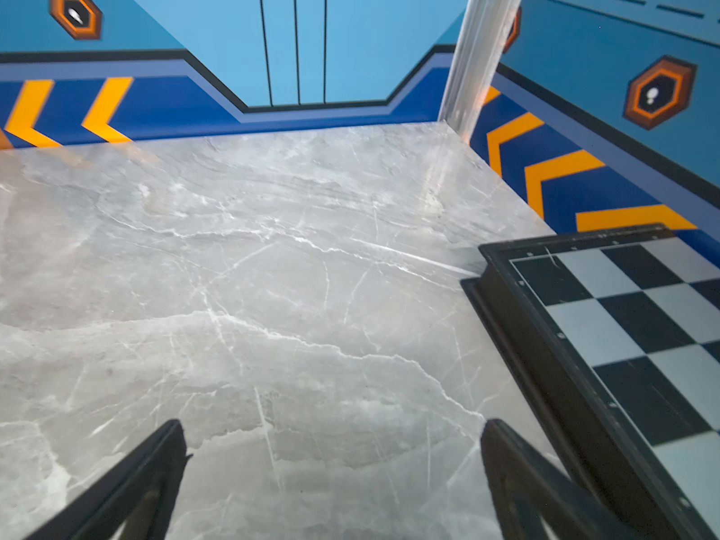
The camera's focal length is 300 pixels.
Query: From where this photo was taken, how far away is the black-and-white chequered board @ (x=657, y=350)?
Options: 15.1 inches | 10.0 inches | 6.6 inches
Result: 6.6 inches
Query: Estimate how far the black-and-white chequered board @ (x=657, y=350) sits to the left or right of the gripper tips.
Options: 7.0 inches to the right | 7.0 inches to the left
Result: 7.0 inches to the right
